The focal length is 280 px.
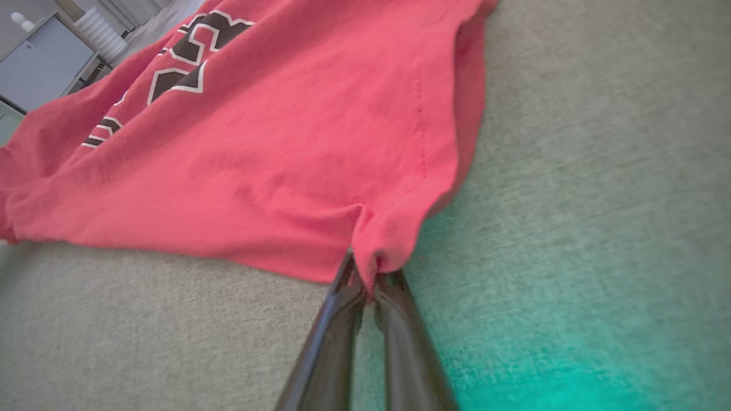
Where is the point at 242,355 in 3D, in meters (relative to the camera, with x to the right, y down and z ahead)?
(-0.042, 0.044, 0.096)

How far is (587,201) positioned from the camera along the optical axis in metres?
0.076

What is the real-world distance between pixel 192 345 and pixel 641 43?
188 mm

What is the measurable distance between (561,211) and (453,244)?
31 mm

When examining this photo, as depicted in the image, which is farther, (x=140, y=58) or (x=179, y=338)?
(x=140, y=58)

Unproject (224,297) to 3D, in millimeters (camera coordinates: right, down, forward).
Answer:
(-54, 26, 106)

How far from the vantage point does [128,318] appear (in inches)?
4.69

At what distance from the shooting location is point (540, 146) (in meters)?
0.086

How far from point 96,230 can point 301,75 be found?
0.449 ft

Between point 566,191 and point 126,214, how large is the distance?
0.194 metres

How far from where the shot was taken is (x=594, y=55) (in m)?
0.091

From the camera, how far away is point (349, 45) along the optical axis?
0.461 ft

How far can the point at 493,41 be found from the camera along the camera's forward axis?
107 millimetres

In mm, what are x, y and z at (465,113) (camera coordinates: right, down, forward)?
(35, -40, 98)

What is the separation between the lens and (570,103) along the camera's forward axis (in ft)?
0.287

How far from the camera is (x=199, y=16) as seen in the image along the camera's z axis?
8.49 inches

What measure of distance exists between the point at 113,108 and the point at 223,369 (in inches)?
8.49

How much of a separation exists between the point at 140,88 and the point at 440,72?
0.215 meters

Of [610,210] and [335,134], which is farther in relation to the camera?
[335,134]

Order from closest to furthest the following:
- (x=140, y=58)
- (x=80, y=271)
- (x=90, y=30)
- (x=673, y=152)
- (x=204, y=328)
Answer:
(x=673, y=152)
(x=204, y=328)
(x=80, y=271)
(x=140, y=58)
(x=90, y=30)

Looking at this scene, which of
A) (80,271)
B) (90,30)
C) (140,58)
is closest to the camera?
(80,271)

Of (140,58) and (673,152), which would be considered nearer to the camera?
(673,152)

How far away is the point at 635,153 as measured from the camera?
0.248 feet
